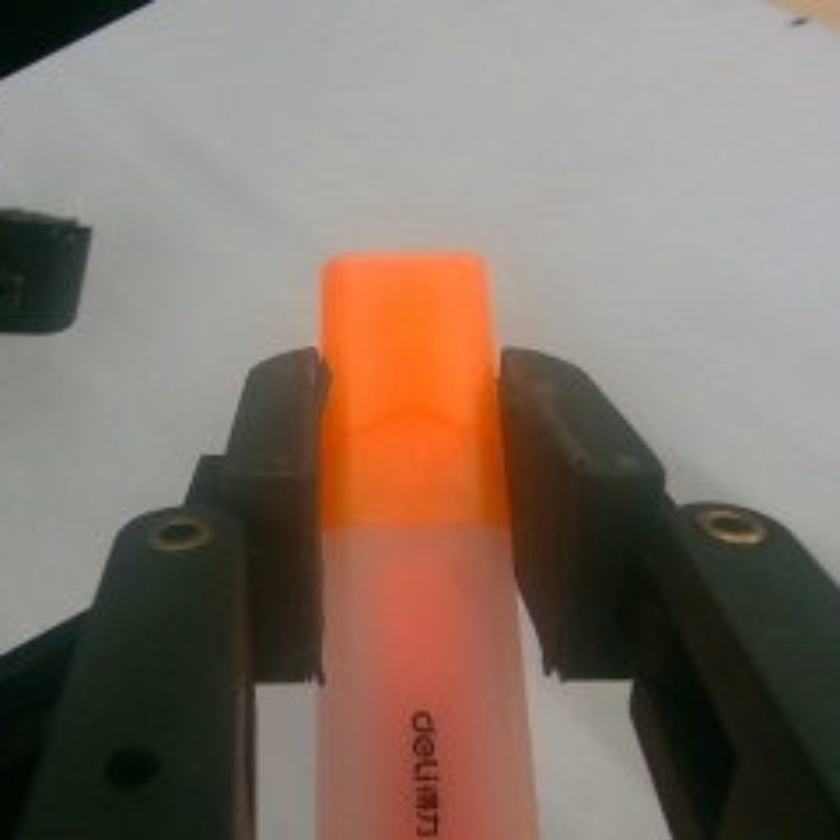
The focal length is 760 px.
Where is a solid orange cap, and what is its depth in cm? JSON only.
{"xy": [411, 421], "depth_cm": 8.6}
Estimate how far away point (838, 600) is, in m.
0.06
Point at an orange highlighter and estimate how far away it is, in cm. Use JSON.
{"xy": [425, 743], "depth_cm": 7.2}
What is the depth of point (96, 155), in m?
0.28
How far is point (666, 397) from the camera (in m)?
0.20
